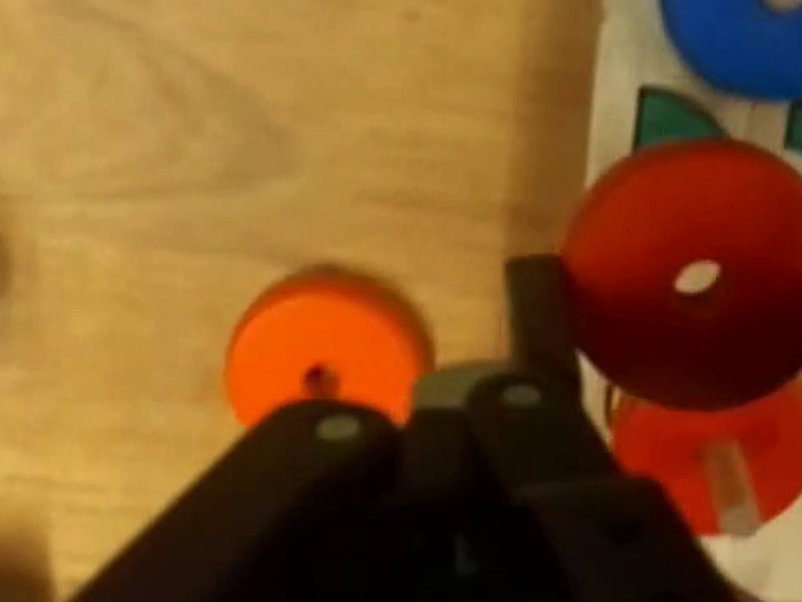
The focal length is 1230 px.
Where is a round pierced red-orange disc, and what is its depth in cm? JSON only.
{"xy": [701, 248], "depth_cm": 15.9}
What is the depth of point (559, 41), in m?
0.22
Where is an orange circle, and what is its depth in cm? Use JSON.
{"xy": [328, 343], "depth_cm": 23.1}
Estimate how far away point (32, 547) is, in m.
0.26
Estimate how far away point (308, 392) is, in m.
0.24
